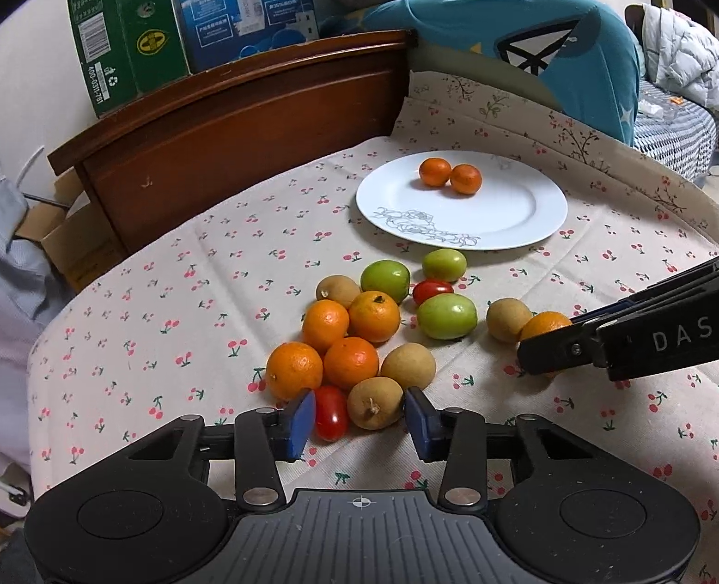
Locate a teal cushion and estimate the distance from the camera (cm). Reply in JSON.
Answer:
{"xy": [570, 54], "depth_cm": 23.6}

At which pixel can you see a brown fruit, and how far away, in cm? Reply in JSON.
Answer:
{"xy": [374, 403], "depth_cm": 15.5}

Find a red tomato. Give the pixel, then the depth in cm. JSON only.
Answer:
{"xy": [331, 413], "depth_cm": 16.2}

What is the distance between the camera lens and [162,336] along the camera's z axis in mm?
243

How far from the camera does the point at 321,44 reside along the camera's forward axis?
0.34 metres

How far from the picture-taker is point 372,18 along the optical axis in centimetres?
43.5

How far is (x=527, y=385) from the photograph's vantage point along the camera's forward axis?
171 mm

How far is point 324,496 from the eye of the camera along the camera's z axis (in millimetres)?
59

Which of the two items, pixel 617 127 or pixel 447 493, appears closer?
pixel 447 493

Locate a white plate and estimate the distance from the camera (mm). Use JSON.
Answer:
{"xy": [514, 225], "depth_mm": 278}

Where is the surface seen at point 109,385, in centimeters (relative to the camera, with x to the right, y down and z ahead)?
(-19.7, 7.0, 21.1)

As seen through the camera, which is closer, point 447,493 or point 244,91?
point 447,493

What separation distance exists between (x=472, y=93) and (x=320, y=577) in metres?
0.46

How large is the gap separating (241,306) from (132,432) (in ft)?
0.41

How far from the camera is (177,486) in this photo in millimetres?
57

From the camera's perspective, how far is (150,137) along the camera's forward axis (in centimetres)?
31.1

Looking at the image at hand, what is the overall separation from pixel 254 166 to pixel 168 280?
19.3cm

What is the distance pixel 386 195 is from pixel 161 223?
276mm

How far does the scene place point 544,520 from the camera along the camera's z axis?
0.05 metres

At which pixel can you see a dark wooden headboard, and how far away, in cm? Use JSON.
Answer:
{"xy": [251, 118], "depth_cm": 36.9}

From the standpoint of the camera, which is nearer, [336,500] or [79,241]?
[336,500]

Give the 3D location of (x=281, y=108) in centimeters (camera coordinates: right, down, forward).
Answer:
(-9.8, -23.1, 38.2)
